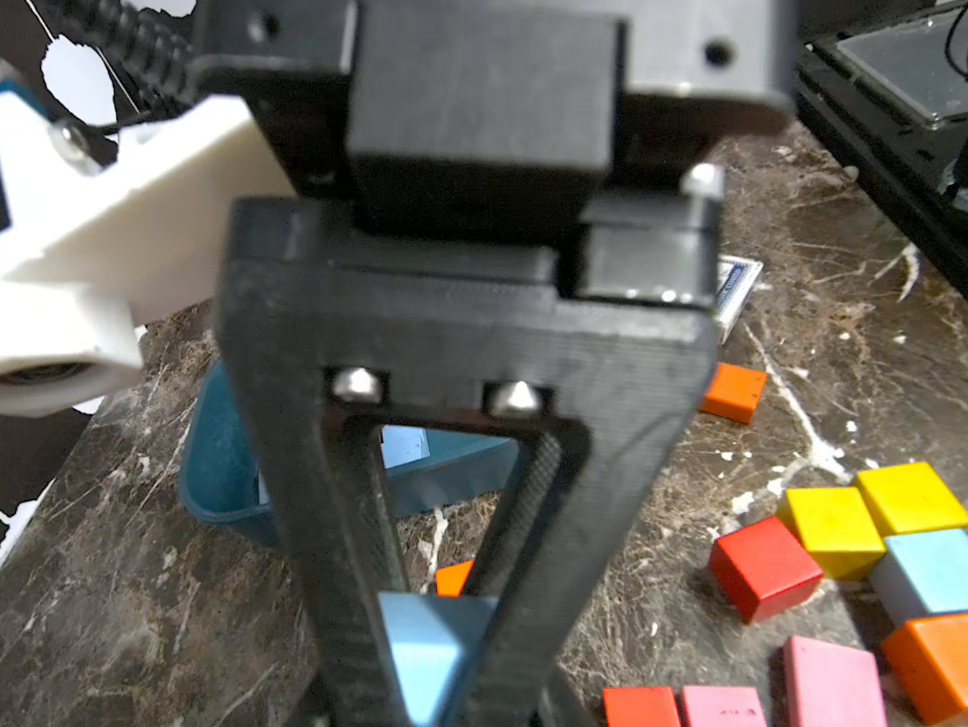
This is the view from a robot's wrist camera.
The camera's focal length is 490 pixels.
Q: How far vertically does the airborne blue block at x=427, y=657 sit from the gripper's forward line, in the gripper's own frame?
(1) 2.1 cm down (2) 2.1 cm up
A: 2
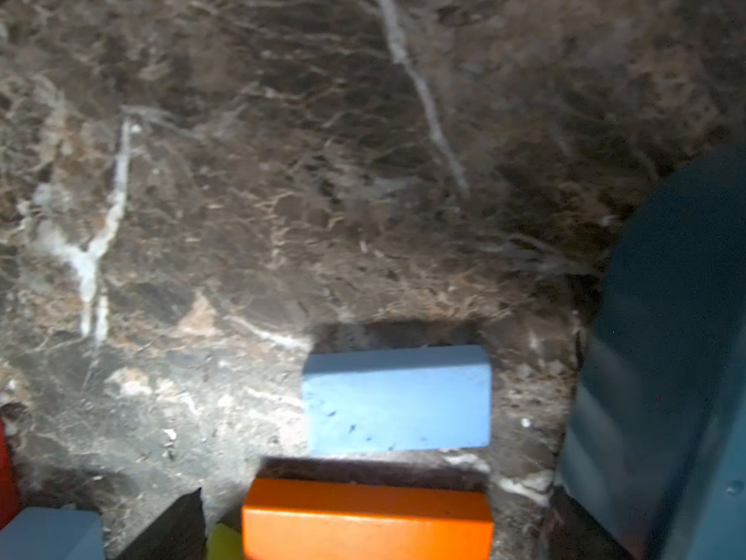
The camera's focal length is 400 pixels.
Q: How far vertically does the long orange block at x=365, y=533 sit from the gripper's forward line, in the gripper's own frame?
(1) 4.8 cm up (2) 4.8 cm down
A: 2
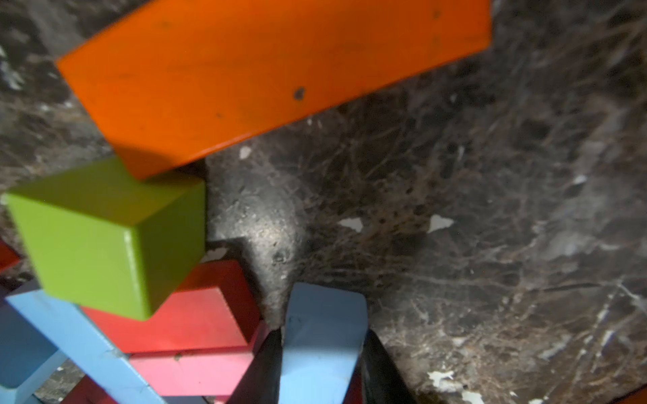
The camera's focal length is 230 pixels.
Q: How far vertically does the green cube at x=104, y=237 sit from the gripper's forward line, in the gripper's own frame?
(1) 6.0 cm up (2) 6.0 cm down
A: 1
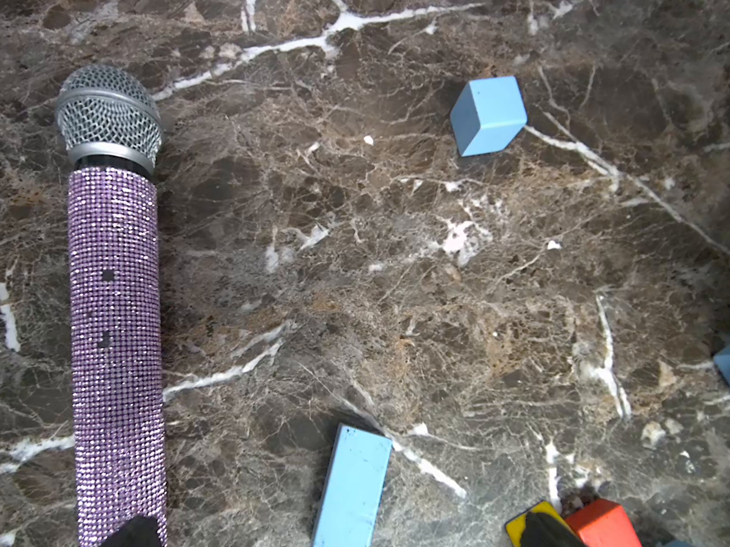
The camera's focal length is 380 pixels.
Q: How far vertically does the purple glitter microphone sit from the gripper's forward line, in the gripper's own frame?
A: 1.0 cm up
